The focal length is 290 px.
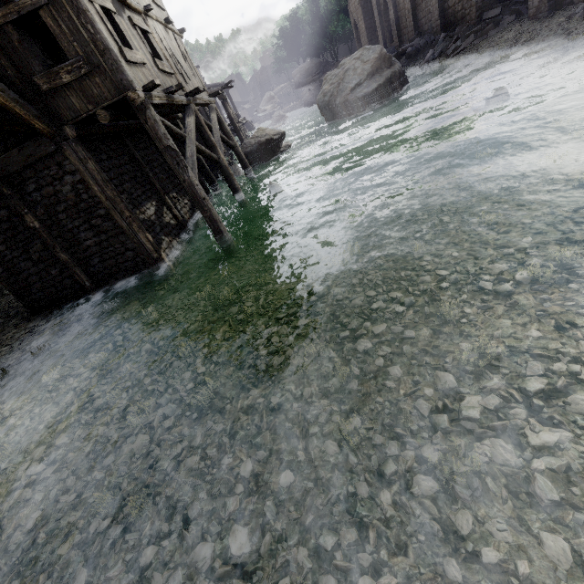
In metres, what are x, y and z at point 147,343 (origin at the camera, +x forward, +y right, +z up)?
(6.58, -3.26, -1.16)

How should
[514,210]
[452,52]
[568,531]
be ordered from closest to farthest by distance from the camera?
1. [568,531]
2. [514,210]
3. [452,52]

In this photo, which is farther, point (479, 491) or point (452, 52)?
point (452, 52)

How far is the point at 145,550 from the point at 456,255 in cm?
604

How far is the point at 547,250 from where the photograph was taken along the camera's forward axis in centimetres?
441

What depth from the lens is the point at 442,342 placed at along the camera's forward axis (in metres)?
3.90

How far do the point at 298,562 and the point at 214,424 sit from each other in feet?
6.50

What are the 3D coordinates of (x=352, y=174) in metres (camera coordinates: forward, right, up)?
(11.32, 2.35, 4.55)

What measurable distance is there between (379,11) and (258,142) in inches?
1040

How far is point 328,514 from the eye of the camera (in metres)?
2.84

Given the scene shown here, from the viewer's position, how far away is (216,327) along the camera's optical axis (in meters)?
6.21

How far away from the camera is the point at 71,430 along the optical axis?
512 cm

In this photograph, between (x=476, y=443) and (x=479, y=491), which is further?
(x=476, y=443)

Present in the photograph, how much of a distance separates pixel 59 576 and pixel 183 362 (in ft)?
9.88

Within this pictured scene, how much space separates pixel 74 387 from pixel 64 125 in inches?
261

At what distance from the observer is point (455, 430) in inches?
119

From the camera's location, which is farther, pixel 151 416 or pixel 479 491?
pixel 151 416

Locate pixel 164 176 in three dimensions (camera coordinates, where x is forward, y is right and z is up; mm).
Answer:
(11914, -5194, 4710)

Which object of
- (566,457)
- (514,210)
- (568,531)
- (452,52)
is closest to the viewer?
(568,531)

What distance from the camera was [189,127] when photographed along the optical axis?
33.6 ft

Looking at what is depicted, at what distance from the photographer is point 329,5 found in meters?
45.6

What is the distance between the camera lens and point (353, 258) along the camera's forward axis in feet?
21.1

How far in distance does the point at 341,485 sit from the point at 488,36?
25.1 m
